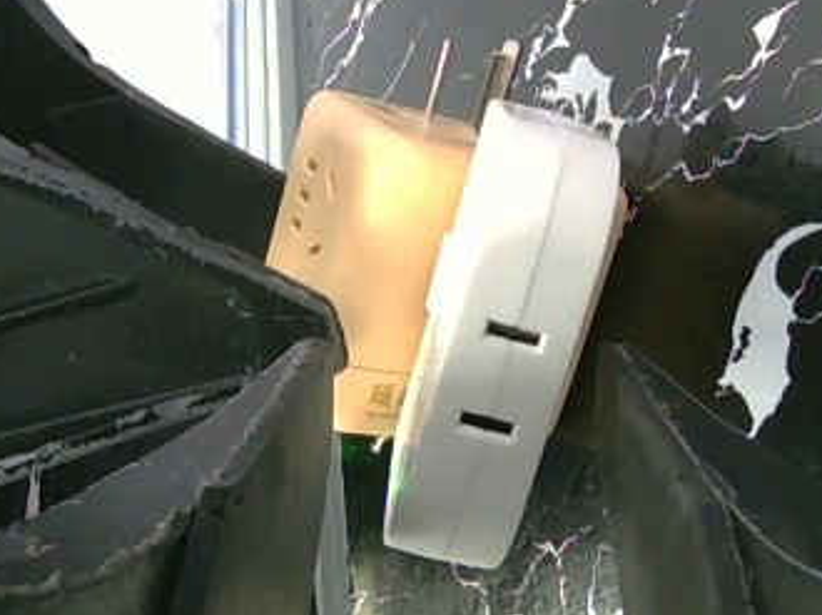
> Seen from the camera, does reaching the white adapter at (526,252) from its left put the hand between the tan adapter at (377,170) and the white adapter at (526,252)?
Yes.
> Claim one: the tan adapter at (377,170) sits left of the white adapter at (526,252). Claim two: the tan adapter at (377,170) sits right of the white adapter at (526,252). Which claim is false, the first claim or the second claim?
The second claim.
